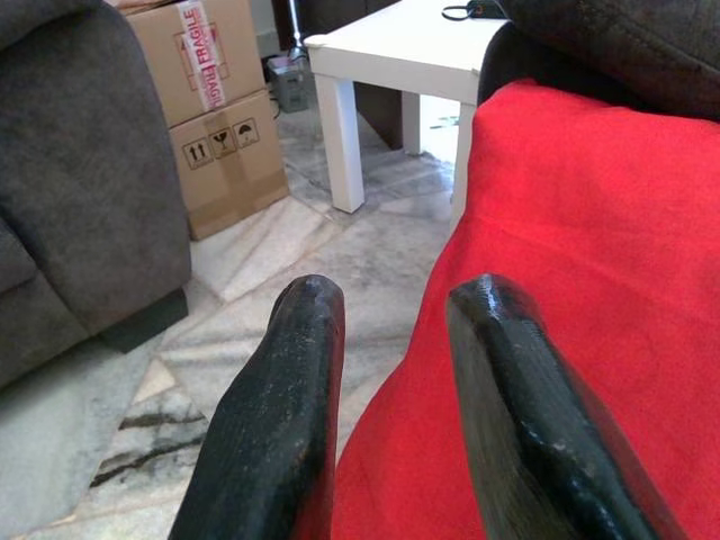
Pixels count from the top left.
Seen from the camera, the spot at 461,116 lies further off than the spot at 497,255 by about 411 mm.
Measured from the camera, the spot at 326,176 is 1139 mm away.
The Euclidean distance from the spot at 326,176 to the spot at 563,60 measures 867 mm.
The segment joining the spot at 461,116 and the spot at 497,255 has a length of 472 mm.
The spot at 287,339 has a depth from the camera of 72 mm.
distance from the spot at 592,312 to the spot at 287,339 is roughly 206 mm
